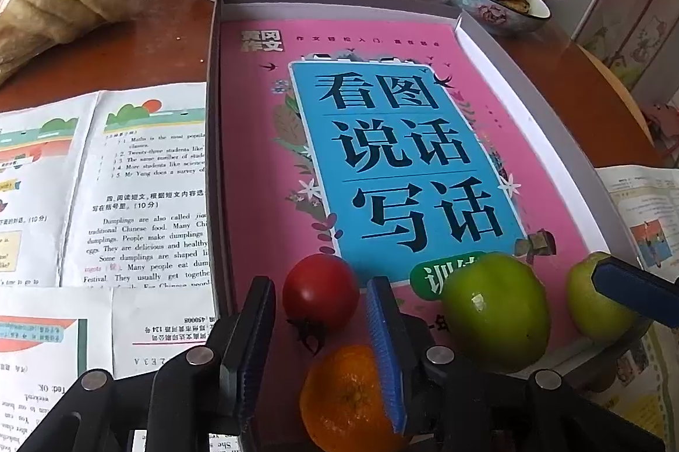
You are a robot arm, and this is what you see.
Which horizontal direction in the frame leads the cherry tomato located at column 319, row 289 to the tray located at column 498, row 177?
right
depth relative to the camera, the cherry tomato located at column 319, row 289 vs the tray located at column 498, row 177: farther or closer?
closer
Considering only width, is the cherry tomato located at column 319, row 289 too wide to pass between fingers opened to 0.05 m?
no
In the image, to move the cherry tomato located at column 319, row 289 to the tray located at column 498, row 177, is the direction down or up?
up
